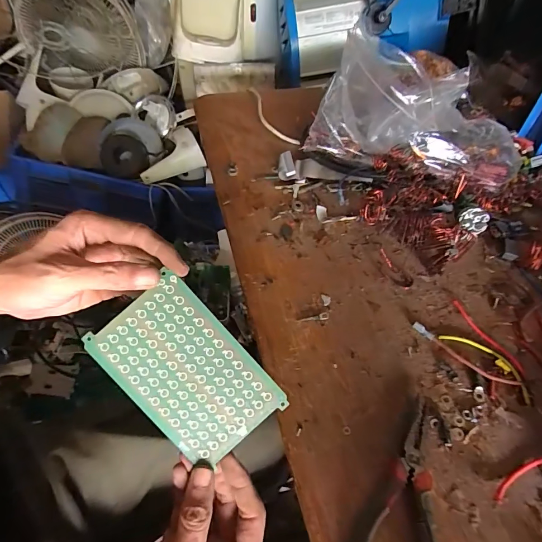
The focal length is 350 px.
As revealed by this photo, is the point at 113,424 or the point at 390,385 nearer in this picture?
the point at 390,385

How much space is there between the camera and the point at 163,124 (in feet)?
3.701

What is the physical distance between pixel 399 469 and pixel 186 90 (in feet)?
4.560

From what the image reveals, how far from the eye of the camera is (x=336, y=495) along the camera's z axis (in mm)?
278

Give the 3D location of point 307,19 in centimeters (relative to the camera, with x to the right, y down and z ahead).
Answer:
(9.6, -67.0, 93.7)

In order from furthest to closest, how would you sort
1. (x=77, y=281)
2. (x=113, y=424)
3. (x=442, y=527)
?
(x=113, y=424), (x=442, y=527), (x=77, y=281)

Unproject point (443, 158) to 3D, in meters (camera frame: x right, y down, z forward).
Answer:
(0.236, -0.154, 0.481)

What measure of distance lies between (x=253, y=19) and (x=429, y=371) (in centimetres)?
114.3

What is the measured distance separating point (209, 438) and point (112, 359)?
9.0cm

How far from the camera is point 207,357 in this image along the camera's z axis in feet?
0.835

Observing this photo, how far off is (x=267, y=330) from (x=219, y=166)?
1.045 feet

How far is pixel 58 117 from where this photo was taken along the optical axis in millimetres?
1091

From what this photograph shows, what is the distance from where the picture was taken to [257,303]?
40.1 cm

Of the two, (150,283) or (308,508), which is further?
(308,508)

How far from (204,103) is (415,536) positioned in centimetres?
72.8

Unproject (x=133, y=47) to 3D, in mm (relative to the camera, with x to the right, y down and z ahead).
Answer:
(-442, -716, 1126)

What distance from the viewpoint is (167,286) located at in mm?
253

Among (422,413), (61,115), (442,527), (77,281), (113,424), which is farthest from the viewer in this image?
(61,115)

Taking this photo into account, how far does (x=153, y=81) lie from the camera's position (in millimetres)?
1161

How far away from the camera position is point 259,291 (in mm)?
411

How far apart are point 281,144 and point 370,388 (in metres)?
0.452

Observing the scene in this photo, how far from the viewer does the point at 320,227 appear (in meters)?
0.483

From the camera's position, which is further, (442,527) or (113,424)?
(113,424)
